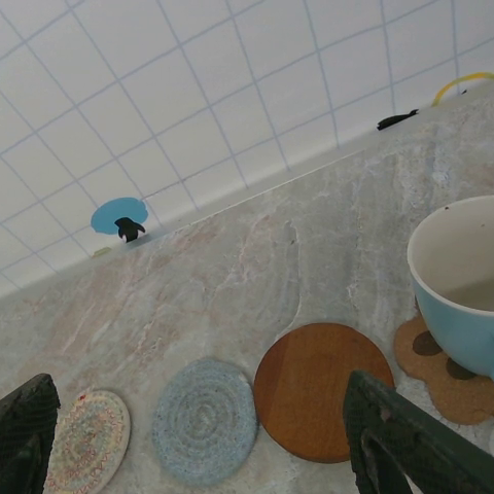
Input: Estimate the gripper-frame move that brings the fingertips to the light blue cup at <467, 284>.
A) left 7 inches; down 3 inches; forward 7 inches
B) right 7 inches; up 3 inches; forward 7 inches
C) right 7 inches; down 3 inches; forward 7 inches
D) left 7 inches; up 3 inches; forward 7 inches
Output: C
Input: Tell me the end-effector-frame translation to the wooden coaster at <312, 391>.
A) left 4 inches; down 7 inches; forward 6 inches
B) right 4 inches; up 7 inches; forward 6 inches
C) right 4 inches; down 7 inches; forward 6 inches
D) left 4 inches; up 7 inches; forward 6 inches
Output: C
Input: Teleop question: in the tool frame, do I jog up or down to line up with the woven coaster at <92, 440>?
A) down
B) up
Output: A
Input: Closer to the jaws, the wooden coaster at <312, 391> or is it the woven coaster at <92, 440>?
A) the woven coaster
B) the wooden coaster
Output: B
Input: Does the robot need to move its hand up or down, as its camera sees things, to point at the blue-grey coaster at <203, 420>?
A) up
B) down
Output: B
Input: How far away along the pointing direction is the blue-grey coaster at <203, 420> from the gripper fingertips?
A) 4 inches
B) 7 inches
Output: B
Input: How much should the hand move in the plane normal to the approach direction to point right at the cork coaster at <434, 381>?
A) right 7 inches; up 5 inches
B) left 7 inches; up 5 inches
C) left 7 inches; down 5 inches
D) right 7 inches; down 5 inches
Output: D
